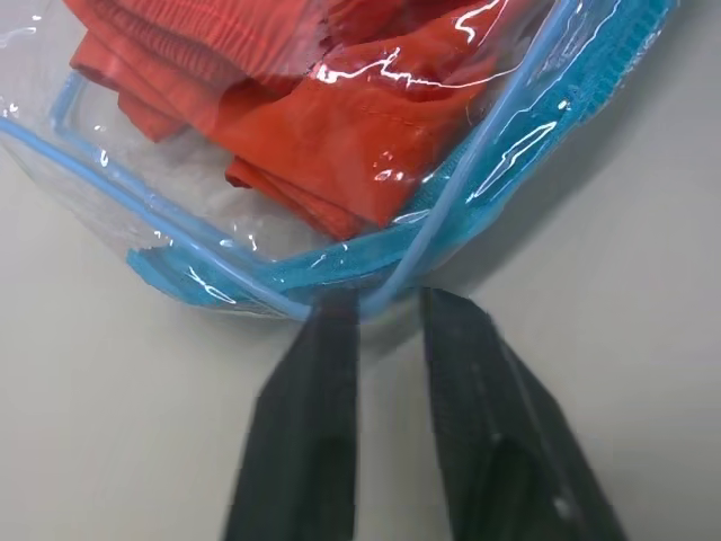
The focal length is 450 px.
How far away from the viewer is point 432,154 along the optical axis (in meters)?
0.092

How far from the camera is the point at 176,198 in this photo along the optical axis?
0.498ft

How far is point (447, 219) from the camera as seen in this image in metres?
0.091

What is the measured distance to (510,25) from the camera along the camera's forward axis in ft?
0.294

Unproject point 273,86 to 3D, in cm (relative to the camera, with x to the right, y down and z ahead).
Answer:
(-2.1, -4.5, 10.6)

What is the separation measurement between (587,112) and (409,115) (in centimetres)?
3.5

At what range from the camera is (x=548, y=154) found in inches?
3.47

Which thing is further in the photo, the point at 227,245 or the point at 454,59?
the point at 227,245

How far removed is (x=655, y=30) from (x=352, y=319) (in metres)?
0.082

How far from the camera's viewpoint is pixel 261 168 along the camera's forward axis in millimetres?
109

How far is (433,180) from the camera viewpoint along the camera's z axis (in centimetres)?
9.2

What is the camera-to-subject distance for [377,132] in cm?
9.4

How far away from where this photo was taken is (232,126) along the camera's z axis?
0.113 metres

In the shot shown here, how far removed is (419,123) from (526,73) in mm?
22

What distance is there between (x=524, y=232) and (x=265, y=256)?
0.072 metres

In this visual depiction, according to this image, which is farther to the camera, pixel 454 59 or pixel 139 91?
pixel 139 91

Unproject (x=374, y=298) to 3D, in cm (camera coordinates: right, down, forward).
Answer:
(0.3, 0.6, 9.9)

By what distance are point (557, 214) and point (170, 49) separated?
11.2 centimetres

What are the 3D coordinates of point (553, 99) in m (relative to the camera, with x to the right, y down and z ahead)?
(0.038, -0.034, 0.086)

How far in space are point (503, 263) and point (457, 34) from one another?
5.1 cm

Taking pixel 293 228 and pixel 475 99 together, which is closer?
pixel 475 99
